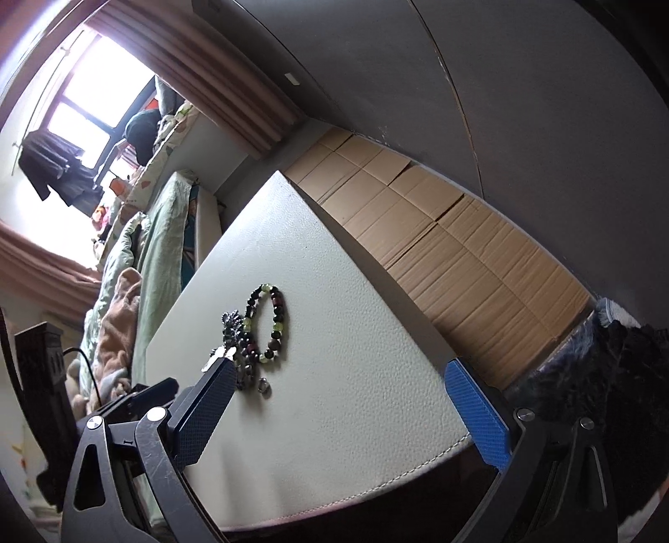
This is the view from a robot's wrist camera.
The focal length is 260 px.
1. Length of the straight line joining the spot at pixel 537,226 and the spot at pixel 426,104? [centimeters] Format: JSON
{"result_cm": 37.7}
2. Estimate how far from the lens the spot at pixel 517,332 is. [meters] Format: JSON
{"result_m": 0.450}
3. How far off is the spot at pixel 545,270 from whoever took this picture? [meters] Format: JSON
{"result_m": 0.447}
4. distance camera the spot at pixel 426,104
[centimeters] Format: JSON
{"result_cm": 45.7}
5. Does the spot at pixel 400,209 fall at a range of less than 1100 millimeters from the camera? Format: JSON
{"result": true}
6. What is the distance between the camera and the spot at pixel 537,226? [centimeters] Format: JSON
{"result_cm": 44.3}
